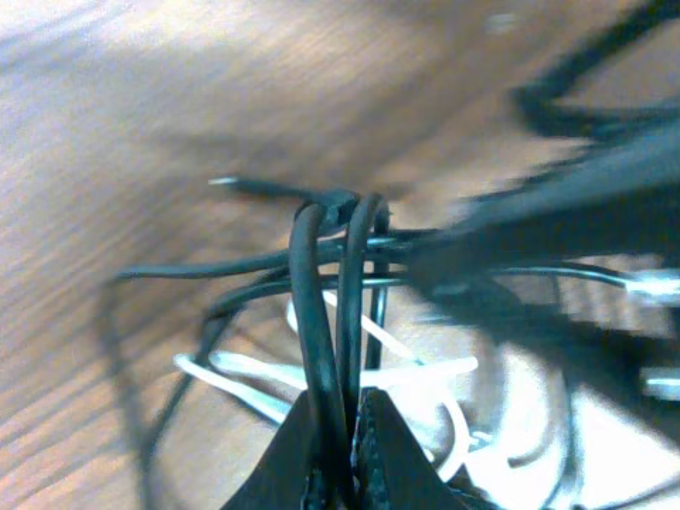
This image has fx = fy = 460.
**Question:** What distance separates the spot at pixel (405, 157) from the camera?
1: 51.5 cm
2: 215.4 cm
3: 25.2 cm
4: 105.3 cm
**Answer:** 3

**Question:** What's the z-distance of the spot at pixel (578, 262) from the camera?
1: 10.6 cm
2: 15.1 cm
3: 7.4 cm
**Answer:** 3

**Question:** checking depth order, the spot at pixel (496, 336) or the spot at pixel (274, 221) nearer the camera?
1: the spot at pixel (496, 336)
2: the spot at pixel (274, 221)
**Answer:** 1

